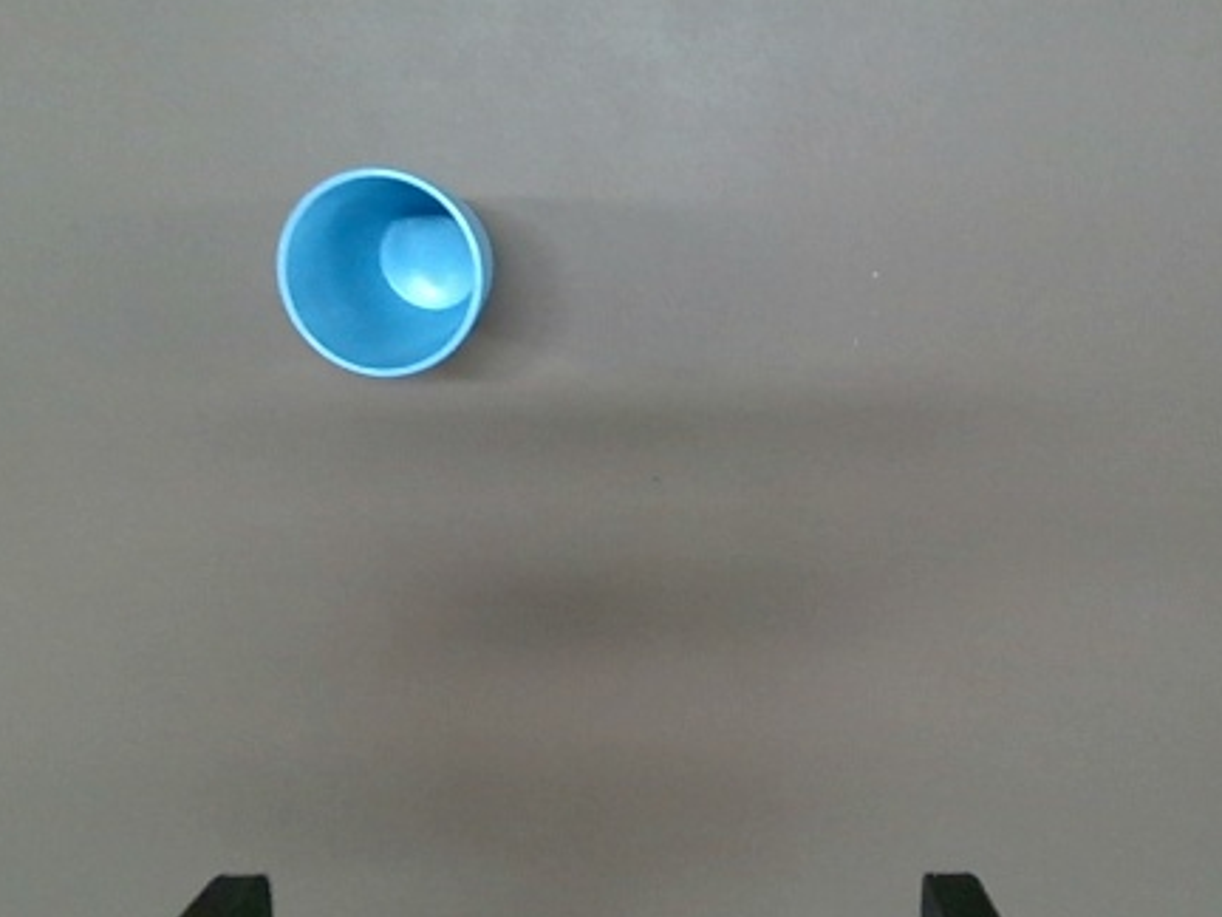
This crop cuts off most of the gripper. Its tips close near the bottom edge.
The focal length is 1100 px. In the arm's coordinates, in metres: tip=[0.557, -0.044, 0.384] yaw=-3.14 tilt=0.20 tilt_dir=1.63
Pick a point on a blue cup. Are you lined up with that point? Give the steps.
Blue cup: at (383, 256)
Where the gripper would land: (638, 383)
Offset right in the picture ≈ -0.118 m
Offset up in the picture ≈ 0.065 m
Picture right, in the arm's axes = (cos(yaw), sin(yaw)) = (cos(-3.14), sin(-3.14)) = (-1.000, -0.002)
Picture up, in the arm's axes = (-sin(yaw), cos(yaw)) = (0.002, -1.000)
Move = offset right · picture right + offset up · picture up = -0.118 · (-1.000, -0.002) + 0.065 · (0.002, -1.000) = (0.118, -0.065) m
Goal = tip + move = (0.557, -0.044) + (0.118, -0.065) = (0.675, -0.109) m
Distance to move = √(0.118² + (-0.065)²) = 0.135 m
Lined up (within 0.02 m)? 0.135 ≥ 0.02, so no
